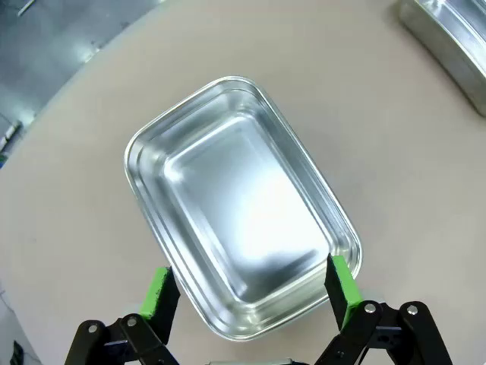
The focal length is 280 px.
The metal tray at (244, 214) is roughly 12.9 cm across.
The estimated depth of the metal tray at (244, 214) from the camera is 24.8 cm.
